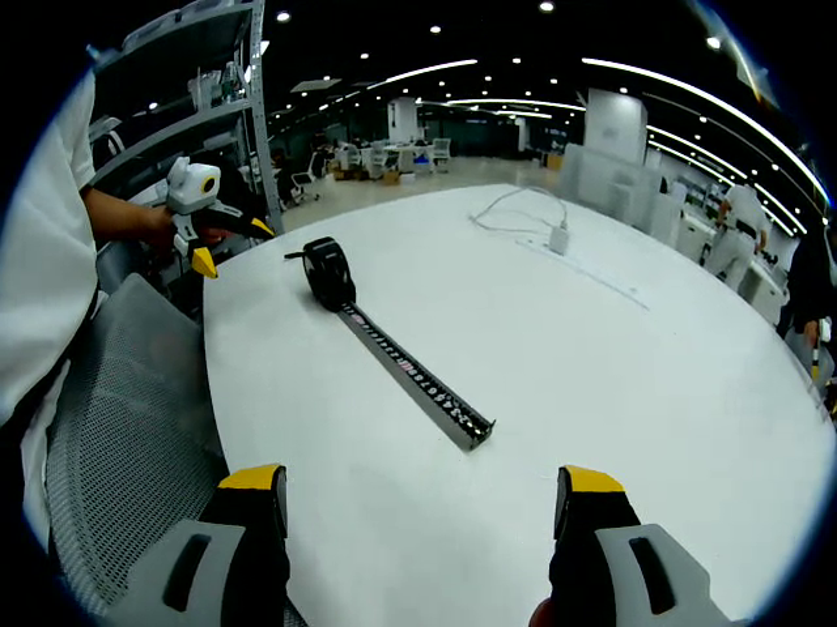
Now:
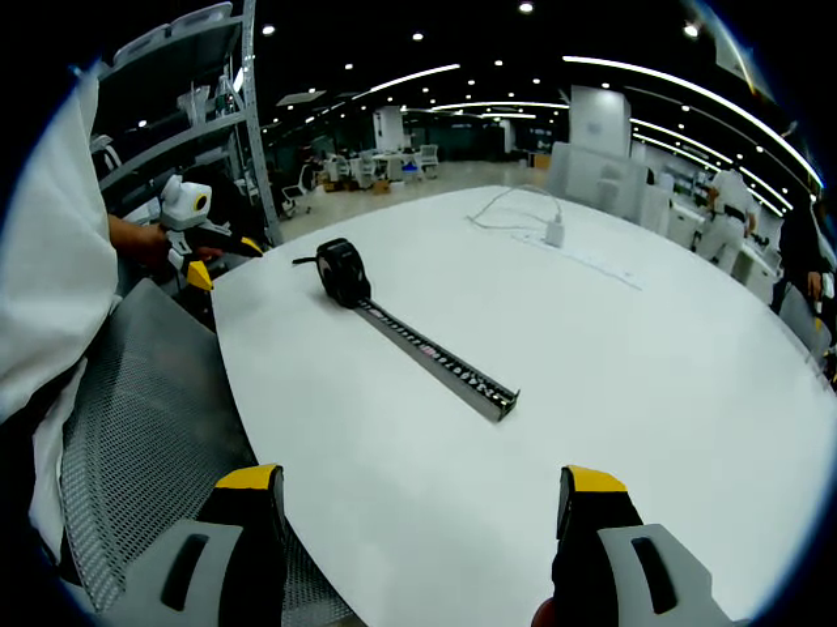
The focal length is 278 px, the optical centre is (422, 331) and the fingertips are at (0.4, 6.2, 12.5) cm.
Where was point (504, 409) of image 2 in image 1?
[476, 440]
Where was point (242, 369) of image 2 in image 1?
[225, 371]
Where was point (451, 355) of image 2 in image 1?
[428, 374]
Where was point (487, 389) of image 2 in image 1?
[461, 415]
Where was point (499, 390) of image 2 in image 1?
[474, 417]
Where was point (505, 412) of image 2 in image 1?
[477, 442]
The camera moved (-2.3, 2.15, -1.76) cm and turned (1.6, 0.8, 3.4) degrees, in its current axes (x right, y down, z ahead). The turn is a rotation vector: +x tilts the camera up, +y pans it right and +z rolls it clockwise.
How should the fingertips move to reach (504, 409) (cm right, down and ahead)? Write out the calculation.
Match in image 1: (476, 440)
Lens distortion: too large to triangulate
Estimated depth ≈ 21.6 cm
Right of the camera ≈ 6.8 cm
Down from the camera ≈ 6.4 cm
Offset = (right, down, depth) - fingertips = (6.8, 6.4, 21.6) - (0.4, 6.2, 12.5) = (6.4, 0.2, 9.1) cm
Between the fingers? no
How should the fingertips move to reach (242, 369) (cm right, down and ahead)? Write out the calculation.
Match in image 1: (225, 371)
Lens distortion: too large to triangulate
Estimated depth ≈ 27.4 cm
Right of the camera ≈ -21.0 cm
Down from the camera ≈ 4.3 cm
Offset = (right, down, depth) - fingertips = (-21.0, 4.3, 27.4) - (0.4, 6.2, 12.5) = (-21.4, -1.9, 14.9) cm
Between the fingers? no
